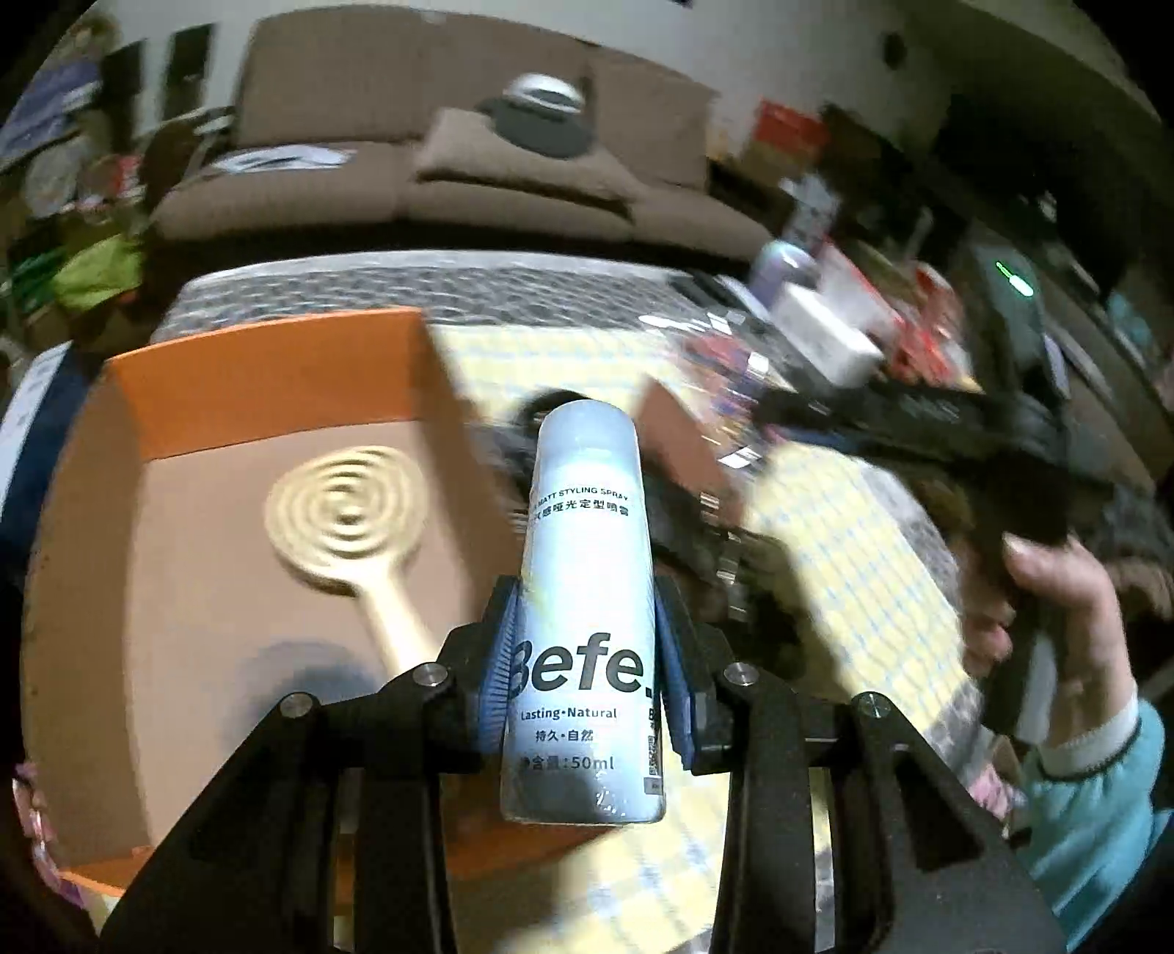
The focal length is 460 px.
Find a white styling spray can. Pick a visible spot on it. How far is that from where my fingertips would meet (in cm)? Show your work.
Where the fingertips would meet: pixel (583, 593), depth ≈ 13.1 cm
White styling spray can: pixel (580, 753), depth ≈ 7.7 cm
Forward = object depth − fingertip depth = 7.7 − 13.1 = -5.4 cm
Right of the fingertips ≈ 0.0 cm
Down from the fingertips ≈ 2.0 cm
Distance = √(forward² + right² + down²) = √((-5.4)² + 0.0² + 2.0²) = 5.8 cm
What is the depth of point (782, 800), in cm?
4.9
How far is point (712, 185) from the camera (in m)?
1.543
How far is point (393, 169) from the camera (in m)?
0.806
